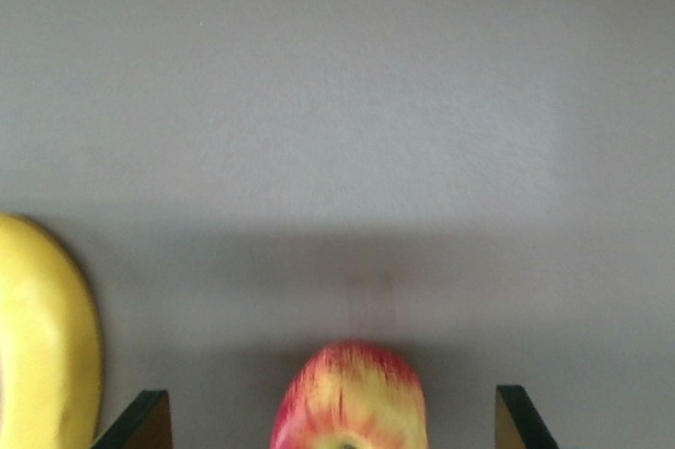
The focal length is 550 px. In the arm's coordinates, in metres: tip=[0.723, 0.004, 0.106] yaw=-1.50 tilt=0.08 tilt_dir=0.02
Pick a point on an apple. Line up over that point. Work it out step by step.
Apple: at (348, 448)
Going straight down, the gripper lands at: (350, 316)
Error right in the image ≈ 0.000 m
Error up in the image ≈ -0.048 m
Image right, in the arm's axes = (cos(yaw), sin(yaw)) = (cos(-1.50), sin(-1.50)) = (0.071, -0.997)
Image up, in the arm's axes = (-sin(yaw), cos(yaw)) = (0.997, 0.071)
Move = error right × image right + error up × image up = 0.000 × (0.071, -0.997) + (-0.048) × (0.997, 0.071) = (-0.048, -0.003) m
Goal = tip + move = (0.723, 0.004) + (-0.048, -0.003) = (0.675, 0.001) m
Distance to move = √((-0.048)² + (-0.003)²) = 0.048 m
Lined up already (within 0.02 m)? 0.048 ≥ 0.02, so no
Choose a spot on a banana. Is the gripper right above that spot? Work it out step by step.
Banana: at (33, 343)
Going straight down, the gripper lands at: (350, 316)
Error right in the image ≈ -0.142 m
Error up in the image ≈ -0.003 m
Image right, in the arm's axes = (cos(yaw), sin(yaw)) = (cos(-1.50), sin(-1.50)) = (0.071, -0.997)
Image up, in the arm's axes = (-sin(yaw), cos(yaw)) = (0.997, 0.071)
Move = error right × image right + error up × image up = -0.142 × (0.071, -0.997) + (-0.003) × (0.997, 0.071) = (-0.013, 0.141) m
Goal = tip + move = (0.723, 0.004) + (-0.013, 0.141) = (0.710, 0.145) m
Distance to move = √((-0.013)² + 0.141²) = 0.142 m
Lined up (within 0.02 m)? 0.142 ≥ 0.02, so no
